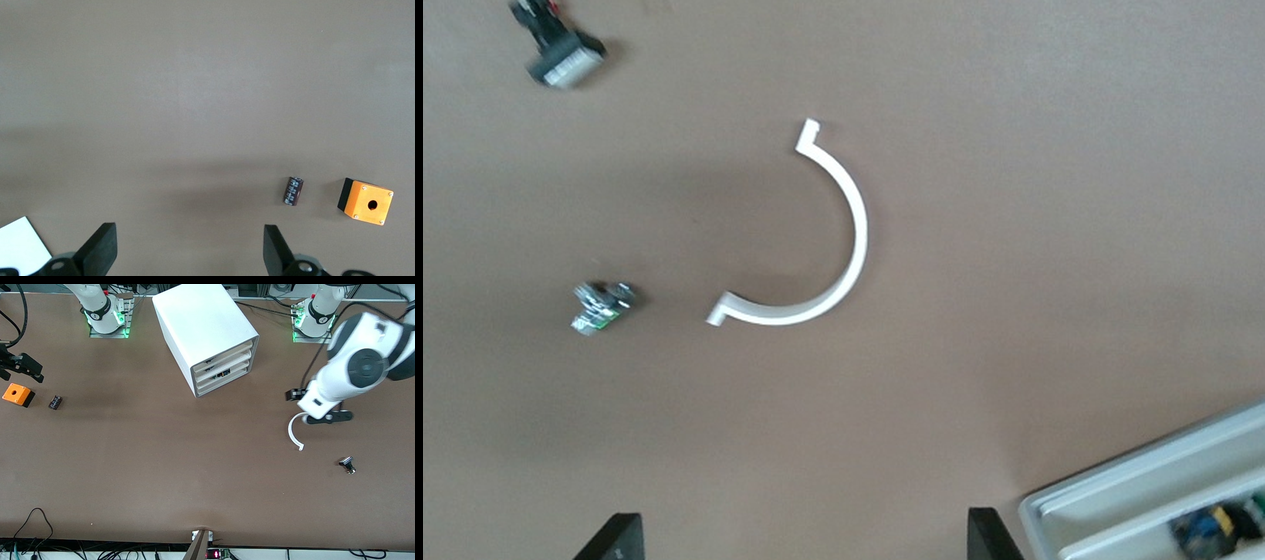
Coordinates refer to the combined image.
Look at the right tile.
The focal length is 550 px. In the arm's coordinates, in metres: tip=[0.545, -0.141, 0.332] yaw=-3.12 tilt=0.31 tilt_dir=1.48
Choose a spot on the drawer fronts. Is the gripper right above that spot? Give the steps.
Drawer fronts: at (1180, 508)
Spot straight below the gripper: (843, 239)
Gap right in the picture ≈ 0.281 m
Gap up in the picture ≈ -0.211 m
Picture right, in the arm's axes = (cos(yaw), sin(yaw)) = (cos(-3.12), sin(-3.12)) = (-1.000, -0.022)
Picture up, in the arm's axes = (-sin(yaw), cos(yaw)) = (0.022, -1.000)
Move = gap right * picture right + gap up * picture up = 0.281 * (-1.000, -0.022) + (-0.211) * (0.022, -1.000) = (-0.286, 0.205) m
Target = tip + move = (0.545, -0.141) + (-0.286, 0.205) = (0.259, 0.064) m
Distance to move = sqrt((-0.286)^2 + 0.205^2) = 0.352 m
Lined up (within 0.02 m)? 0.352 >= 0.02, so no
